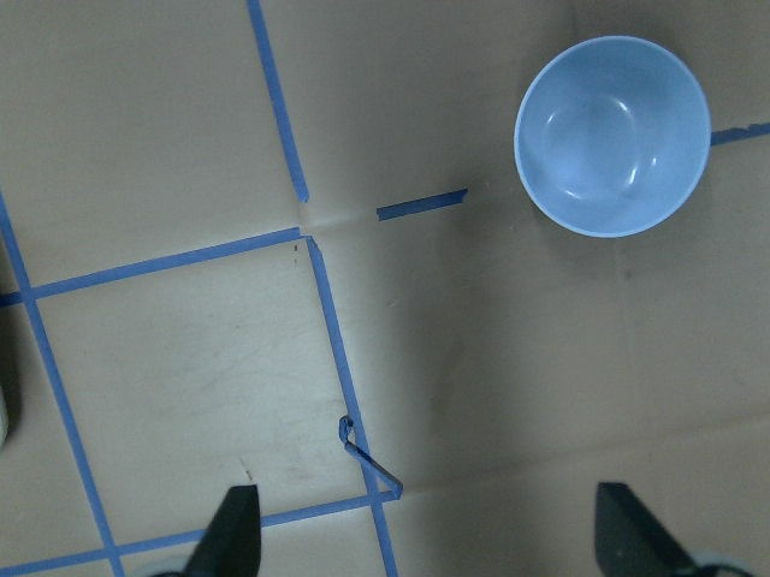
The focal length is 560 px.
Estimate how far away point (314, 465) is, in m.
0.480
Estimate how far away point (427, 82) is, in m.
0.431
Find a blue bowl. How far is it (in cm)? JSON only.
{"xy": [611, 135], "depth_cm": 42.6}
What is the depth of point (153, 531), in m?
0.491
